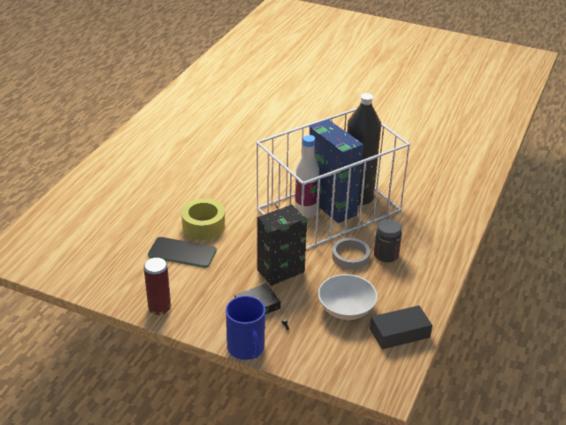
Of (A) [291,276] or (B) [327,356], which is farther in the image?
(A) [291,276]

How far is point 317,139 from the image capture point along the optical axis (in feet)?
7.114

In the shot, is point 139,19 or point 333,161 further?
point 139,19

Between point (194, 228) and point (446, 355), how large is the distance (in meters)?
1.003

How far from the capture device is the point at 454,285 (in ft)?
6.708

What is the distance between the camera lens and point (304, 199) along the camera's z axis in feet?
7.229

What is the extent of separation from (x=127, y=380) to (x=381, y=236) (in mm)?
987

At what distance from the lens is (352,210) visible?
2.229 metres

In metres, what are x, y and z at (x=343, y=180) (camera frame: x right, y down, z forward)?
(0.153, -0.082, 2.143)

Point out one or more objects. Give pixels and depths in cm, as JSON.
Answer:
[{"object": "box", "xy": [401, 327], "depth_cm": 187.4}]

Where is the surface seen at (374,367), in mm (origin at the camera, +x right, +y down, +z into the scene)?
(198, 334, 1835)

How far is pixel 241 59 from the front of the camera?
2932mm

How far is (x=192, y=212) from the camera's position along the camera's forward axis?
2208 mm

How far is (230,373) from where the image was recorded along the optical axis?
8.556 feet

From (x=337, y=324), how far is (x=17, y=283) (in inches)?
30.22

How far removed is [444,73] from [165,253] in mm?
1282

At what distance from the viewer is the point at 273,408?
2.503m

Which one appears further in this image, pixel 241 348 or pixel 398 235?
pixel 398 235
